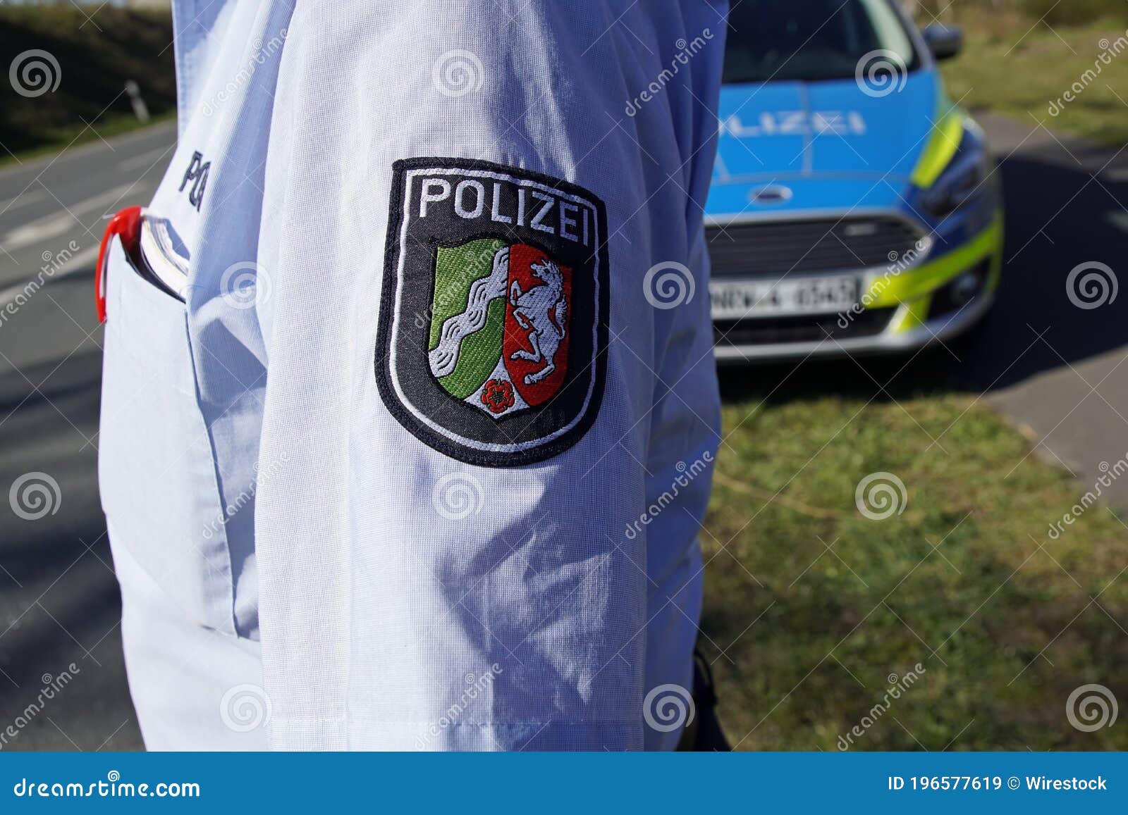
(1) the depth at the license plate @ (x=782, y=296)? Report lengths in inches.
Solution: The camera is 191.4 inches from the license plate @ (x=782, y=296).
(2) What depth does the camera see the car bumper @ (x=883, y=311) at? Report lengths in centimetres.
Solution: Close to 496.8 centimetres.
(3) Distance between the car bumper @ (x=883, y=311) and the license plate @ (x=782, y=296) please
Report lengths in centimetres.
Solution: About 35.9 centimetres apart.
